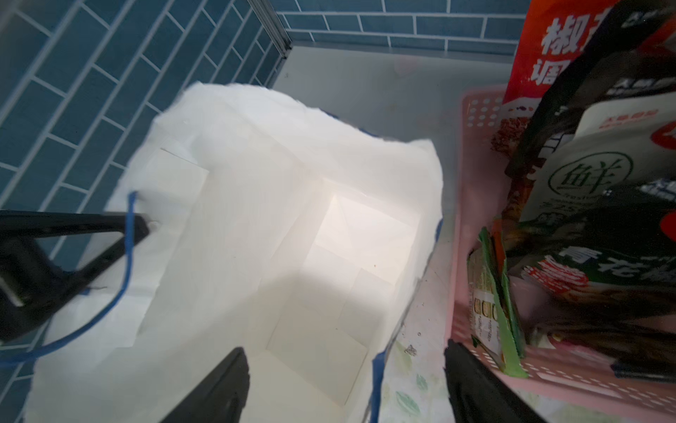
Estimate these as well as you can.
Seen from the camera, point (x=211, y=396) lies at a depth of eight centimetres.
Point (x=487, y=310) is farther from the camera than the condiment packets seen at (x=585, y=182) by six centimetres.
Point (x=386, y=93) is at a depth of forty-nine centimetres.
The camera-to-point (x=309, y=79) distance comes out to fifty-eight centimetres.
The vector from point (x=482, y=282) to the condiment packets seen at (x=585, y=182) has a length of thirteen centimetres.
